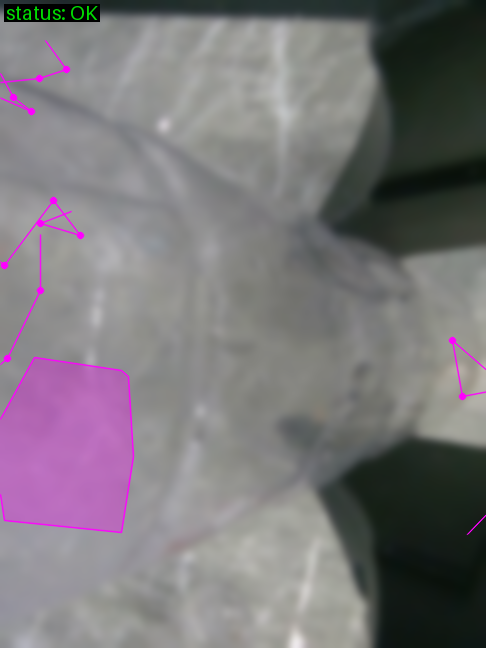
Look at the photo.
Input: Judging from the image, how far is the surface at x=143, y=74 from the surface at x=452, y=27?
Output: 11.9 in
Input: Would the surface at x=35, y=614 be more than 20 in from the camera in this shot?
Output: no
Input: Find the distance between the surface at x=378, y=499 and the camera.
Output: 3.3 in
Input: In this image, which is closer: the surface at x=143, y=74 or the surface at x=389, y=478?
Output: the surface at x=389, y=478
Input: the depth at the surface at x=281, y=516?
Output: 11.0 in
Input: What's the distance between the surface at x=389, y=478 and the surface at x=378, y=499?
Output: 0.5 in
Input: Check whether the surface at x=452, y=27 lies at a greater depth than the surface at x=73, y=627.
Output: no
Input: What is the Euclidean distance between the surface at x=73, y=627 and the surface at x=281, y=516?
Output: 9.2 in
